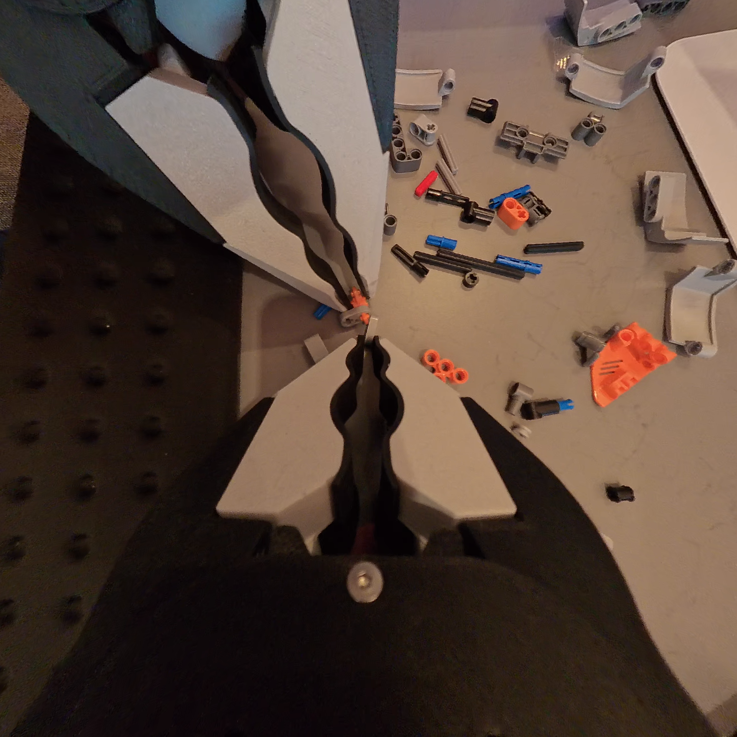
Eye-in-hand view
**Question:** How far off is the spot at (542, 268) from whoever took this picture?
**Answer:** About 167 millimeters.

**Question:** What's the depth to the spot at (197, 387)?
**Answer:** 130 millimeters.

**Question:** distance from camera to the spot at (532, 258)?
**Answer:** Around 168 millimeters.

**Question:** For this image, determine the depth of the spot at (684, 730).
**Answer:** Its depth is about 39 millimeters.

**Question:** The spot at (645, 420) and the spot at (197, 387): distance?
**Answer:** I'd say 213 millimeters.

**Question:** Say how far the spot at (684, 730) is from the spot at (532, 258).
**Answer:** Looks like 173 millimeters.

